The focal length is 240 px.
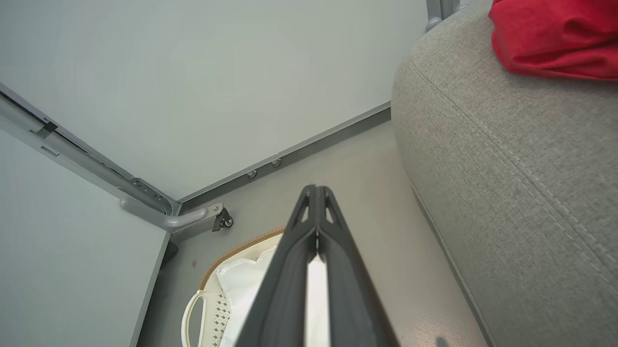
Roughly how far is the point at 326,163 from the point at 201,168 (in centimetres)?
40.6

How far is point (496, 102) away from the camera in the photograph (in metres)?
0.195

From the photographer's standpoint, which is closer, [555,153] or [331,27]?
[555,153]

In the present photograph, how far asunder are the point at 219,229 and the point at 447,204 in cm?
63.5

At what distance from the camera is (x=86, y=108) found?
0.579m

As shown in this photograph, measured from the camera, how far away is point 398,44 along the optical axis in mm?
563

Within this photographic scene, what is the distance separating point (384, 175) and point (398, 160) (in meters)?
0.055

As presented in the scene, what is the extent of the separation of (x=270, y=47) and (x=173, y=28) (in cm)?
20.7

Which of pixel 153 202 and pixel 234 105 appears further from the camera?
pixel 153 202

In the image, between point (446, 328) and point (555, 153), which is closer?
point (555, 153)

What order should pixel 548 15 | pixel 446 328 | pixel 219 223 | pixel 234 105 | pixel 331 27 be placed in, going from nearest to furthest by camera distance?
pixel 548 15 < pixel 446 328 < pixel 331 27 < pixel 234 105 < pixel 219 223

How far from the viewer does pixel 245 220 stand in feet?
2.434

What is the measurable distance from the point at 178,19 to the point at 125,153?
435mm

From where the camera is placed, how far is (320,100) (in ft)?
2.116

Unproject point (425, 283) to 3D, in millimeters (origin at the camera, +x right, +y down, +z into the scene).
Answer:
(210, 202, 423)

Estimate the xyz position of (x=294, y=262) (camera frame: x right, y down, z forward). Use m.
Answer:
(-0.004, 0.026, 0.068)

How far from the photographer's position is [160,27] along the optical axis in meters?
0.482

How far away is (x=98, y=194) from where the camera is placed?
60.4 cm

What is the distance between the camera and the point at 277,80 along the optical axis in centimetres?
59.4

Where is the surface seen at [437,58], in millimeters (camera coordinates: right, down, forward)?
(149, -133, 271)

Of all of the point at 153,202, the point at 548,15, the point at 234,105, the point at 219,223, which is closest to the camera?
the point at 548,15

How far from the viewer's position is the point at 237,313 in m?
0.482

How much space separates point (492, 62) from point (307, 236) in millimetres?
251
